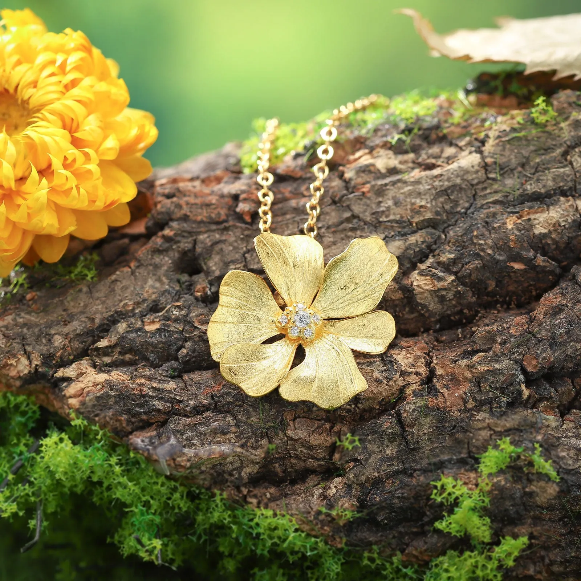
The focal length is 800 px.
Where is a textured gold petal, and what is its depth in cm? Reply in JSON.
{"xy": [242, 313], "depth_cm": 10.9}
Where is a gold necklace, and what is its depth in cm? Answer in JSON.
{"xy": [305, 297], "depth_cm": 11.2}
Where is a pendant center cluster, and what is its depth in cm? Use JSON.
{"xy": [299, 322], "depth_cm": 10.9}
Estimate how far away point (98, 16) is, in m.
0.166
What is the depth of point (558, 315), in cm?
10.4
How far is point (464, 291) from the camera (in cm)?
10.8
